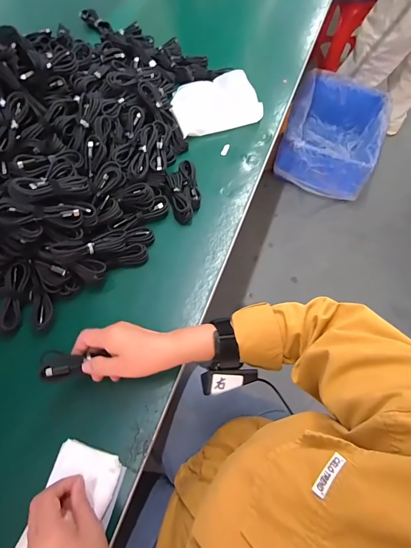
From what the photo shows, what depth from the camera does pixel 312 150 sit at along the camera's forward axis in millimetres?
1344

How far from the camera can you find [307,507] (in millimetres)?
215

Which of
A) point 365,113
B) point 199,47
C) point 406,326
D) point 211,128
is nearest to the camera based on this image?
point 211,128

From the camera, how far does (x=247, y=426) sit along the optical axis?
0.428m

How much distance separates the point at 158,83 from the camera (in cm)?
64.9

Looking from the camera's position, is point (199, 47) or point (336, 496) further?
point (199, 47)

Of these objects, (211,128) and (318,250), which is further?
(318,250)

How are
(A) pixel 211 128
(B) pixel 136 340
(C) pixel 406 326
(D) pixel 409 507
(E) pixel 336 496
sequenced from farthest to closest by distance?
(C) pixel 406 326 → (A) pixel 211 128 → (B) pixel 136 340 → (E) pixel 336 496 → (D) pixel 409 507

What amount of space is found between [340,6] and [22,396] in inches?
82.85

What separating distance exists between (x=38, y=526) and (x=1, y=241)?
1.160ft

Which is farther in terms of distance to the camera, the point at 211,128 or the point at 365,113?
the point at 365,113

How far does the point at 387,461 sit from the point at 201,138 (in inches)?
24.04

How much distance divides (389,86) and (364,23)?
1.334ft

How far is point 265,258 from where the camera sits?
1382 mm

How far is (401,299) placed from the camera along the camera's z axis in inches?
51.76

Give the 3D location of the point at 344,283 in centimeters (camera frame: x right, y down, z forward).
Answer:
(61.1, 4.0, 135.2)

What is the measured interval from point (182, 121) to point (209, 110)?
64mm

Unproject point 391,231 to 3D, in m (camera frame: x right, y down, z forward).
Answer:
(0.893, -0.203, 1.472)

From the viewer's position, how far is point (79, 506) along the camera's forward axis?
336 millimetres

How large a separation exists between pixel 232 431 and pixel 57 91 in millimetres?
633

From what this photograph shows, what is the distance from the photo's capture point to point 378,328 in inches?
13.37

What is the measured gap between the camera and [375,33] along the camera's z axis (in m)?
1.329

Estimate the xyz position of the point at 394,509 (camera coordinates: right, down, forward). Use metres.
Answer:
(0.112, 0.139, 0.181)
